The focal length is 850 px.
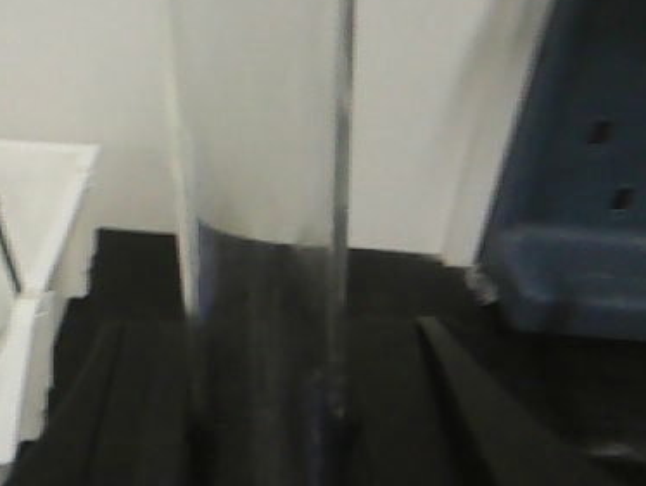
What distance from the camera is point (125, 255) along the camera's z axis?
2.239ft

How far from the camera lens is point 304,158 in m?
0.09

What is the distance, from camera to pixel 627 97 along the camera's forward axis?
2.081 ft

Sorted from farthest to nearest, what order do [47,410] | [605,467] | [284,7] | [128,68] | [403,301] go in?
[403,301]
[128,68]
[605,467]
[47,410]
[284,7]

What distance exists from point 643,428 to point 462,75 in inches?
10.84

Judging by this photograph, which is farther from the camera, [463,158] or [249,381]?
[463,158]

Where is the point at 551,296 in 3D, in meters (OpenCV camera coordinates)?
(0.163, 0.037, 0.634)

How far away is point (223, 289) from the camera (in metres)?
0.10

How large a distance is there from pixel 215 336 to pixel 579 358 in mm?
598

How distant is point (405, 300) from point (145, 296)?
20.3cm

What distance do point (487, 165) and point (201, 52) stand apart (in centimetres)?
61.6

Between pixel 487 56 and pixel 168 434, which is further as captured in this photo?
pixel 487 56

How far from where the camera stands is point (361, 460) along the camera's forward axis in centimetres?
8.9

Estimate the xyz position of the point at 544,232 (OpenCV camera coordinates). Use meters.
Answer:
(0.174, -0.009, 0.690)

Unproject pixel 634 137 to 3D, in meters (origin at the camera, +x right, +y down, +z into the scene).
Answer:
(0.233, -0.080, 0.654)

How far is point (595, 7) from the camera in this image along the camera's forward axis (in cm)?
59.2

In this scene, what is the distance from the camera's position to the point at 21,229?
1.931ft

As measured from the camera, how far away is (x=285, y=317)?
9.5 cm

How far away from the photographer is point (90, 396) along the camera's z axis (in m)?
0.10

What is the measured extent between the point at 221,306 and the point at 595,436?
0.55m

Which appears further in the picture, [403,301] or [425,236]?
[425,236]

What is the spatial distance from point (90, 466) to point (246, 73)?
41 mm

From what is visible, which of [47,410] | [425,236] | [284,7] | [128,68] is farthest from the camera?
[425,236]
